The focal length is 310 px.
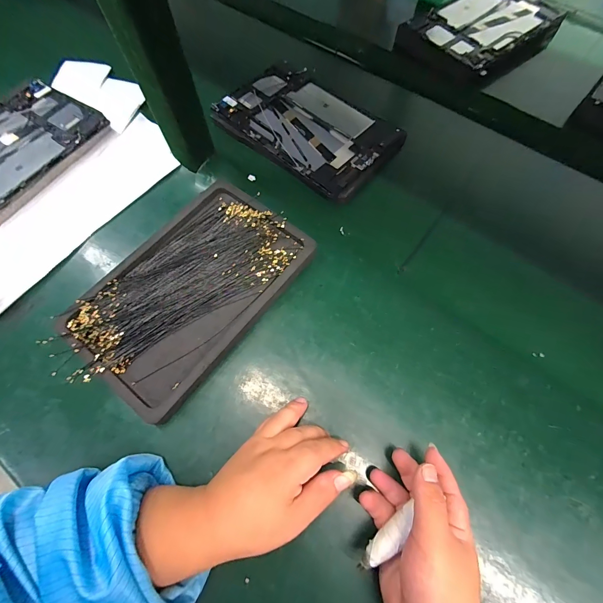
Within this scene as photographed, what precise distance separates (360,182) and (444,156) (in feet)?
1.50

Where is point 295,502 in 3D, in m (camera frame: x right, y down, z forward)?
(-0.004, 0.149, 0.231)

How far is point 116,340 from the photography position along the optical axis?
310 millimetres

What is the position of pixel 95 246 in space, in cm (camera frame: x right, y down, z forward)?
(-24.6, -6.5, 37.2)

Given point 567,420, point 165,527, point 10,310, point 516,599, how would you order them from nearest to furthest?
1. point 165,527
2. point 516,599
3. point 567,420
4. point 10,310

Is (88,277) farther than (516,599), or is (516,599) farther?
(88,277)

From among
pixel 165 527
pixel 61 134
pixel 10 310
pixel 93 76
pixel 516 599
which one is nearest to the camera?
pixel 165 527

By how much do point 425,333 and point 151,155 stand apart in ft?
1.52

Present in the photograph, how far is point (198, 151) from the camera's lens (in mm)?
388

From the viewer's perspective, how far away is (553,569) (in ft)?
0.85

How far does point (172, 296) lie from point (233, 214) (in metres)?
0.12

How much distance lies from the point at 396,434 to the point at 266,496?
0.453ft

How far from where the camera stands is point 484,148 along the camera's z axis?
0.68m

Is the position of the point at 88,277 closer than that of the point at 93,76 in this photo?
Yes

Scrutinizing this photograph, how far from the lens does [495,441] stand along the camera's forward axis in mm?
294

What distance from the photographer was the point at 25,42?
1.744 feet

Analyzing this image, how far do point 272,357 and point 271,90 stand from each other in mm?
399

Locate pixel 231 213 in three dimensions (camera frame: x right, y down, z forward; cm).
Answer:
(-8.2, -10.3, 36.6)

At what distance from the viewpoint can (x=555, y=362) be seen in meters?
0.33

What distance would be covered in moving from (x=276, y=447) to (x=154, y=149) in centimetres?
46.1

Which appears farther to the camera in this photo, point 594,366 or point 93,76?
point 93,76

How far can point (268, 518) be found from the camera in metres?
0.22

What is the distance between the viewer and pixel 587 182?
0.57m
